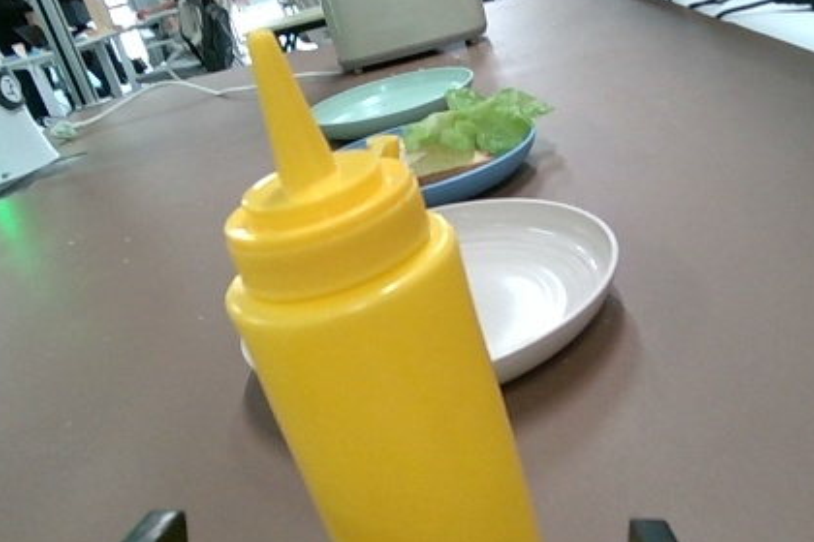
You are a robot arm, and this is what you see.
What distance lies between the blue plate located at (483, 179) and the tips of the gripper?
0.397 metres in a straight line.
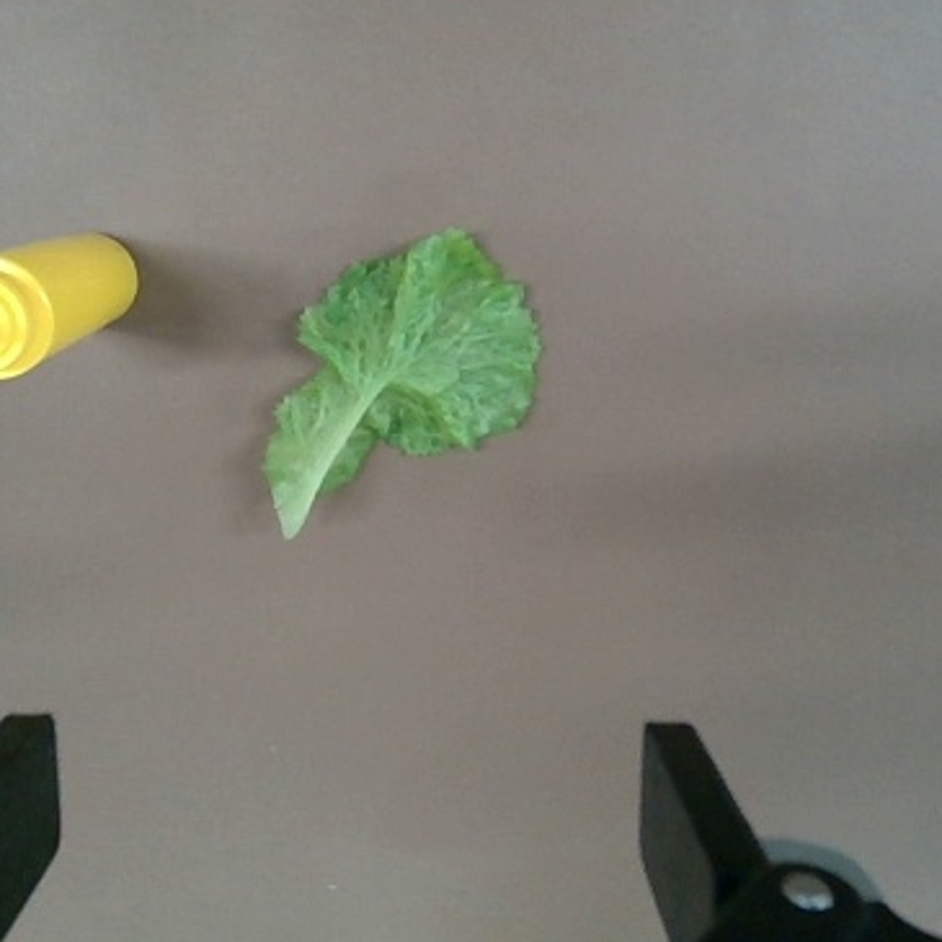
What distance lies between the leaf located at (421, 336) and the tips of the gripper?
0.352 metres in a straight line.
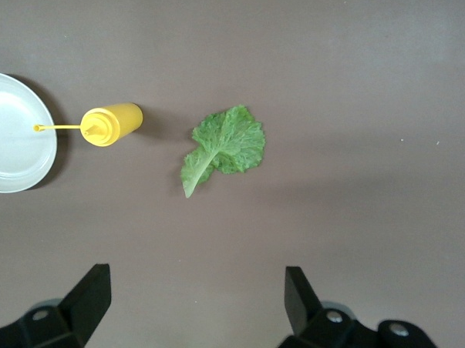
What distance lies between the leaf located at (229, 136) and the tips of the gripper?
0.348 metres in a straight line.
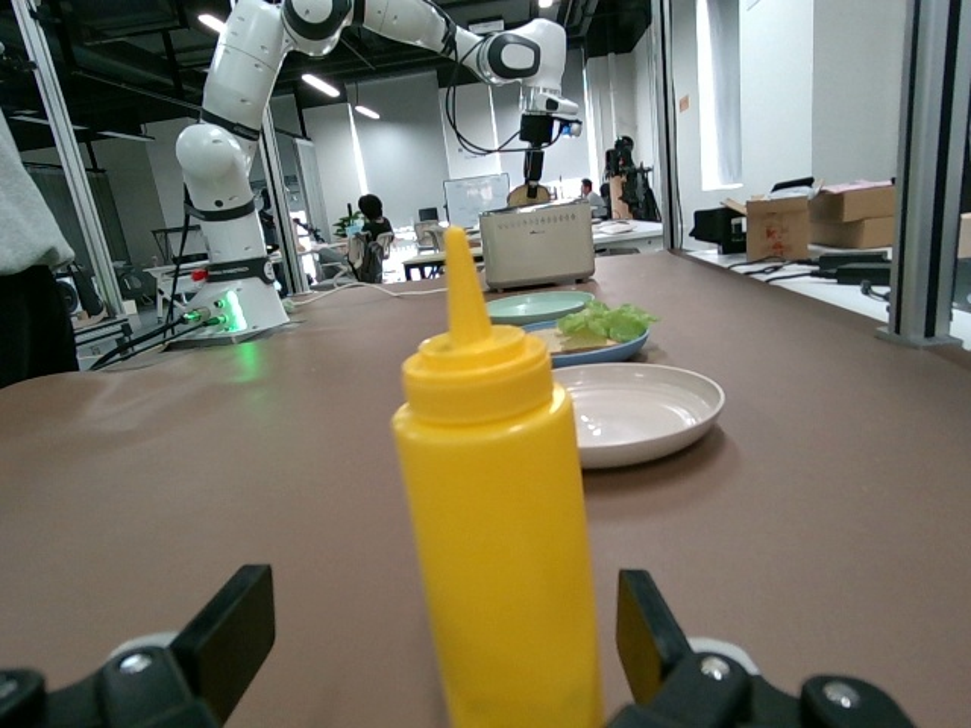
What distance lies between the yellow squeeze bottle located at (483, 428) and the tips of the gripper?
0.055 metres in a straight line.
